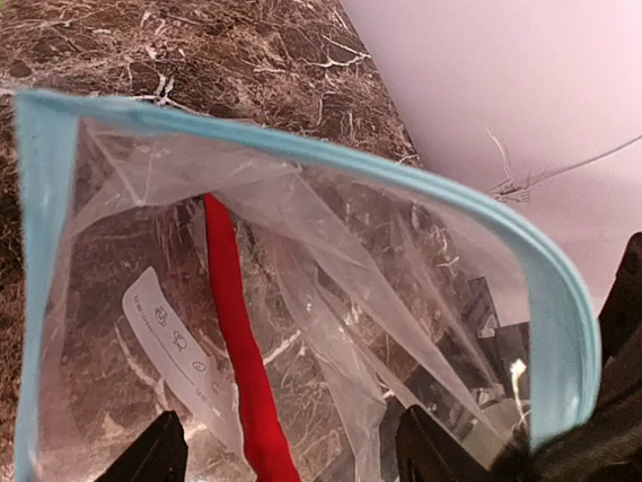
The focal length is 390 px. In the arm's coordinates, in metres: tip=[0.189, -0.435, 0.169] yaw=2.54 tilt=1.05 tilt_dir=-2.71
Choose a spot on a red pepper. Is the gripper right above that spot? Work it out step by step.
Red pepper: at (266, 453)
Going straight down, the gripper lands at: (116, 397)
Error right in the picture: about 0.107 m
Error up in the picture: about -0.038 m
Picture right, in the arm's axes = (cos(yaw), sin(yaw)) = (cos(2.54), sin(2.54)) = (-0.824, 0.566)
Picture up, in the arm's axes = (-sin(yaw), cos(yaw)) = (-0.566, -0.824)
Move = error right * picture right + error up * picture up = 0.107 * (-0.824, 0.566) + (-0.038) * (-0.566, -0.824) = (-0.067, 0.092) m
Goal = tip + move = (0.189, -0.435) + (-0.067, 0.092) = (0.122, -0.343) m
Distance to move = sqrt((-0.067)^2 + 0.092^2) = 0.114 m
Lined up (within 0.02 m)? 0.114 >= 0.02, so no
